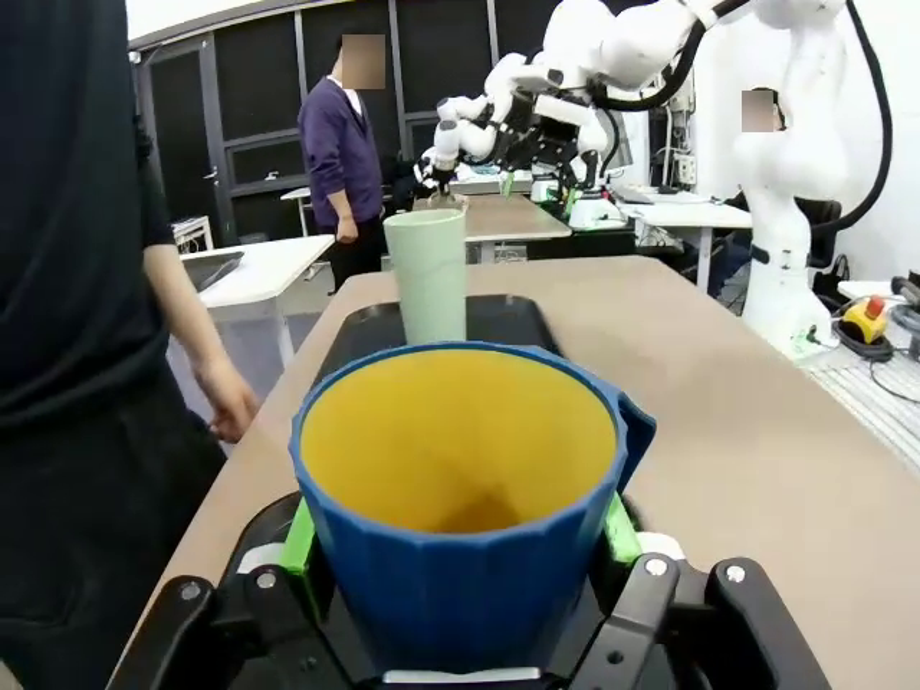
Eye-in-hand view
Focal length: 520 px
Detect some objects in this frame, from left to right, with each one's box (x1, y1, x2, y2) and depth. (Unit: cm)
white table: [172, 216, 214, 253]; 337.0 cm
white table: [183, 236, 334, 367]; 96.1 cm
black tray: [183, 252, 244, 292]; 108.2 cm
white table: [280, 187, 312, 237]; 387.3 cm
black tray: [316, 295, 562, 381]; 68.1 cm
light green cup: [384, 208, 466, 345]; 52.3 cm
white table: [618, 190, 753, 292]; 199.8 cm
white table: [796, 323, 920, 473]; 73.5 cm
white table: [838, 280, 903, 302]; 101.1 cm

